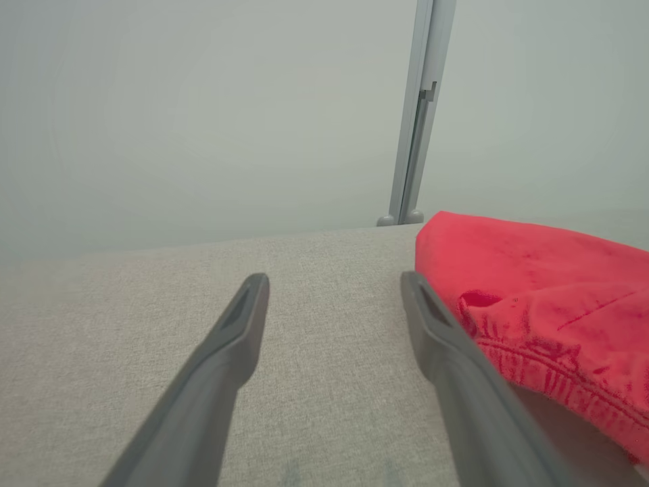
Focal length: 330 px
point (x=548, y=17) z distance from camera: 23.7 inches
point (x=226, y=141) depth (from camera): 22.8 inches
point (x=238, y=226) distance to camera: 25.9 inches
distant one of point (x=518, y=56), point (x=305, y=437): point (x=518, y=56)
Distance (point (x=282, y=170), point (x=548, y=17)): 22.8 inches
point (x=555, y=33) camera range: 24.3 inches
